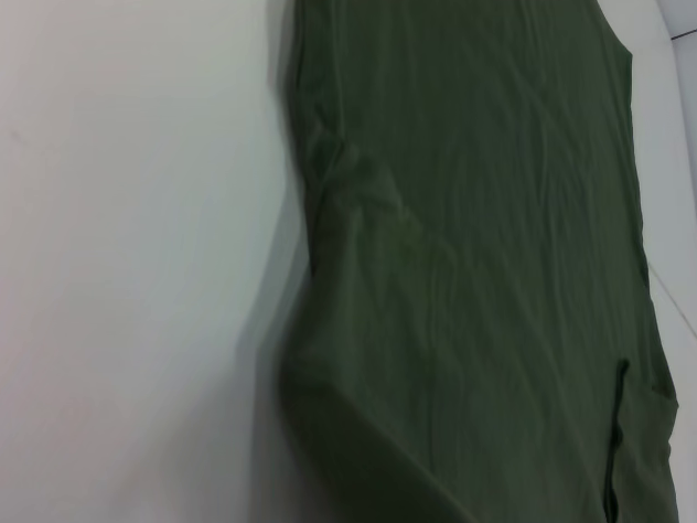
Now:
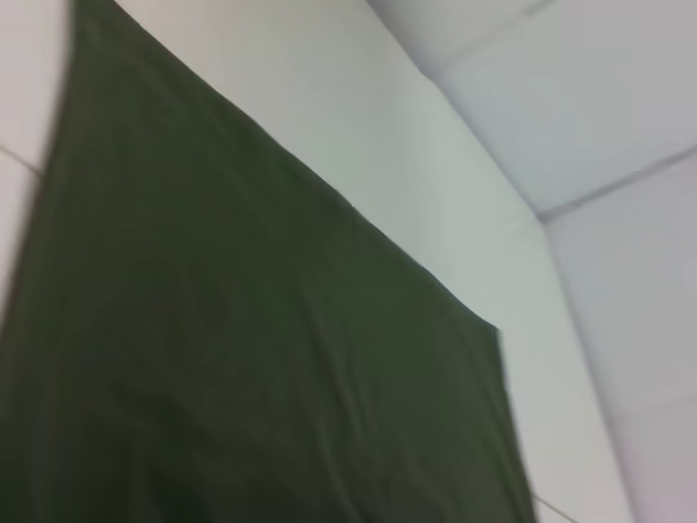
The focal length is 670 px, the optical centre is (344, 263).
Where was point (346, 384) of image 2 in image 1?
[529, 85]
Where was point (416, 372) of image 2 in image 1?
[576, 107]
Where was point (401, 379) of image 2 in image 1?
[566, 106]
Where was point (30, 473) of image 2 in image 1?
[341, 17]
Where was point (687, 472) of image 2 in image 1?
out of view
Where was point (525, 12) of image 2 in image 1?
out of view
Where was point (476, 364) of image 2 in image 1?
[618, 129]
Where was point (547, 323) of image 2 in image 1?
[669, 132]
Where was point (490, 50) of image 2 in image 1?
out of view
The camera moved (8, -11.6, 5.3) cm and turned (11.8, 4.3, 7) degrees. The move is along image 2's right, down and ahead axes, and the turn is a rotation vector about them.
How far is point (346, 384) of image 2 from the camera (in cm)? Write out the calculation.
Match in image 1: (529, 85)
Lens distortion: small
With the camera's turn undone = (529, 85) rotated by (-11.8, -4.3, -7) degrees = (457, 211)
Disparity in y = 211 − 384 = -173 px
Pixels from centre = 211 − 263 = -52 px
Depth = (focal length × move down − pixels from centre × move ahead) / disparity = (670 × (-11.6) − (-52) × 5.3) / (-173) = (-7772 − (-275.6)) / (-173) = -7496.4 / (-173) = 43.3 cm
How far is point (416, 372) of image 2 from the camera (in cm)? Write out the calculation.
Match in image 1: (576, 107)
Lens distortion: small
With the camera's turn undone = (576, 107) rotated by (-11.8, -4.3, -7) degrees = (504, 227)
Disparity in y = 227 − 372 = -145 px
Pixels from centre = 227 − 263 = -36 px
Depth = (focal length × move down − pixels from centre × move ahead) / disparity = (670 × (-11.6) − (-36) × 5.3) / (-145) = (-7772 − (-190.8)) / (-145) = -7581.2 / (-145) = 52.3 cm
